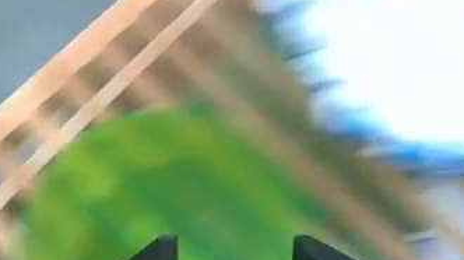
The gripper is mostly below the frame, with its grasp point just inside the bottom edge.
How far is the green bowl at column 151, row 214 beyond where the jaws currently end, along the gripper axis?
107 mm
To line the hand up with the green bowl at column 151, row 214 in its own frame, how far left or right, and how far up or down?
32 mm to the left, 39 mm down
